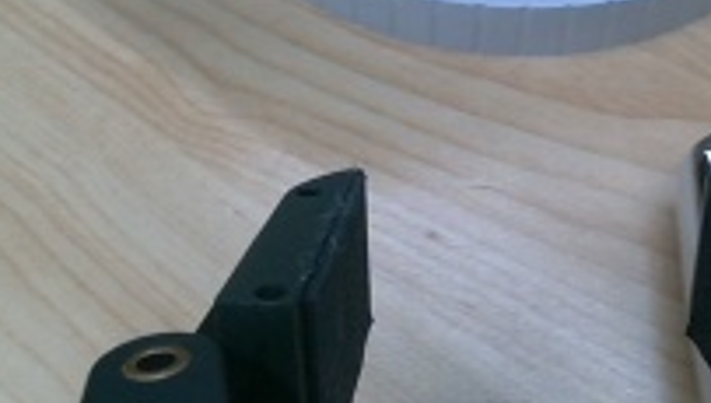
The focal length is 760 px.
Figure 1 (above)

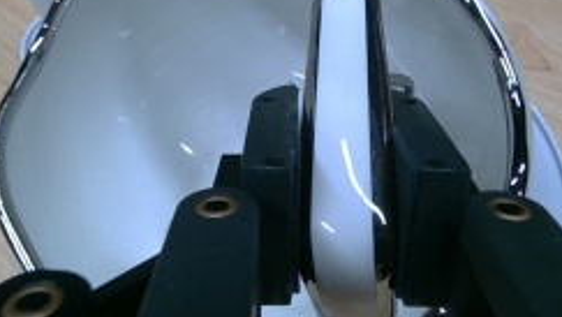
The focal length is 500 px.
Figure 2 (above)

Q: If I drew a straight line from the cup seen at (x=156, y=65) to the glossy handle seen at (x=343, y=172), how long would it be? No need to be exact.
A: 4 inches
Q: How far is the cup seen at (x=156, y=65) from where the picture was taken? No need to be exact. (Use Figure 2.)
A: 7 inches
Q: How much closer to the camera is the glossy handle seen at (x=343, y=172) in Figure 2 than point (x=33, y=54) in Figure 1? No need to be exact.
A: 4 inches
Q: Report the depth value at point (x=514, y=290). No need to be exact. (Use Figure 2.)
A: 2 inches
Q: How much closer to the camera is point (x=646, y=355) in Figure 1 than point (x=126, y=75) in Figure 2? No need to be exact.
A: 1 inch
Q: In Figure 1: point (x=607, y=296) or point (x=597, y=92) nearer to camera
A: point (x=607, y=296)
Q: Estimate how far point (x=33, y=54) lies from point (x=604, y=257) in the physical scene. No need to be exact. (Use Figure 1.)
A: 5 inches
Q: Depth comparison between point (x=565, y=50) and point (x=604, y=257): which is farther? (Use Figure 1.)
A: point (x=565, y=50)
